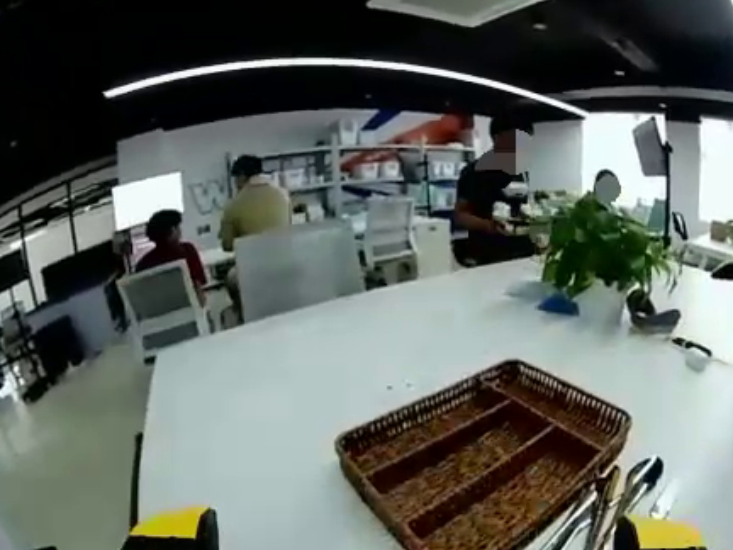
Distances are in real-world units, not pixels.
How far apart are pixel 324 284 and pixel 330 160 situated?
12.266 feet

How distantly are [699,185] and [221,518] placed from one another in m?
5.810

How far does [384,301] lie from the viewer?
1118 millimetres

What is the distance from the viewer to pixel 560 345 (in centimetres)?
70.6

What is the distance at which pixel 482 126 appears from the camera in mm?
5293

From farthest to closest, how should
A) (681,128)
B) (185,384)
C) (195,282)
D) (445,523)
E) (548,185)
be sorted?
1. (548,185)
2. (681,128)
3. (195,282)
4. (185,384)
5. (445,523)

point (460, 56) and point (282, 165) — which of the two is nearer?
point (460, 56)

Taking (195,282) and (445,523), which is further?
(195,282)

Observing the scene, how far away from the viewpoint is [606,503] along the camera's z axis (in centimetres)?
29.1

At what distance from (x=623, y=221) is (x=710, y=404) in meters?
0.464

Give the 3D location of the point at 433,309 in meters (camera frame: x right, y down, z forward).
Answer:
(0.189, 0.097, 0.997)

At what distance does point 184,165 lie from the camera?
4069 millimetres

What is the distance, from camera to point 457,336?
80.4 cm

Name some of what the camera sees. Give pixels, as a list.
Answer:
- tray (482, 469)

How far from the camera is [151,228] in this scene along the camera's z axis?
1.810 meters

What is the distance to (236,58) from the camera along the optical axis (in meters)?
2.875

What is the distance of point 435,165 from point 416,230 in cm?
232.2

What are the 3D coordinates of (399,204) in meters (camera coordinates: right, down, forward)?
(0.244, -0.548, 2.744)
